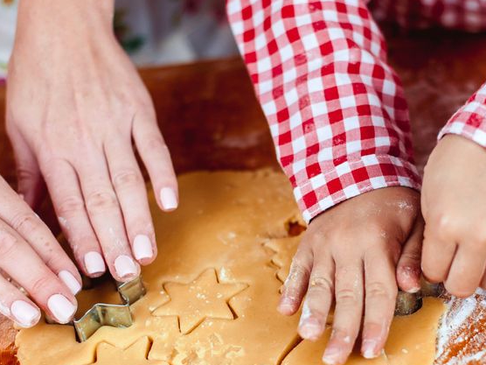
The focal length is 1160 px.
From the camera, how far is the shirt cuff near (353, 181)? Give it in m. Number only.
0.692

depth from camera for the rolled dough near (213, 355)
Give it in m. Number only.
0.665

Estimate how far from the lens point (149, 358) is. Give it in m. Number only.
0.668

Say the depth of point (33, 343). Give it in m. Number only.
0.691

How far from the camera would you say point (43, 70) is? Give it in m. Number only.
0.754

